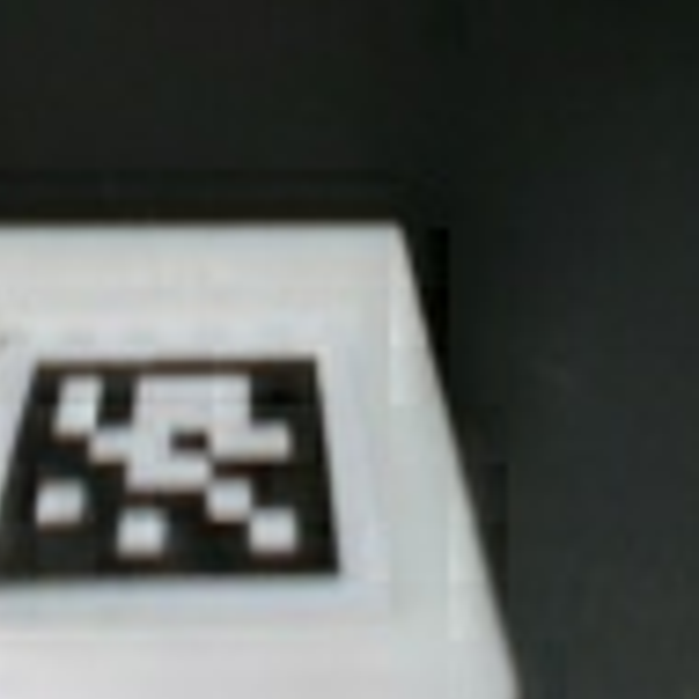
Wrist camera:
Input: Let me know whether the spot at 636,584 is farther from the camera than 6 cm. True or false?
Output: True.
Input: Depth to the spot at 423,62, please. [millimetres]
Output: 96 mm.
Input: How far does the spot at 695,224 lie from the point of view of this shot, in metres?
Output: 0.099 m.
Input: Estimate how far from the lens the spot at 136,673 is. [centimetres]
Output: 5.4 cm.
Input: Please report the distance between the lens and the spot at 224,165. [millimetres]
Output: 98 mm.
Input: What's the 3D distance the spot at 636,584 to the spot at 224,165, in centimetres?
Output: 4.2 cm.
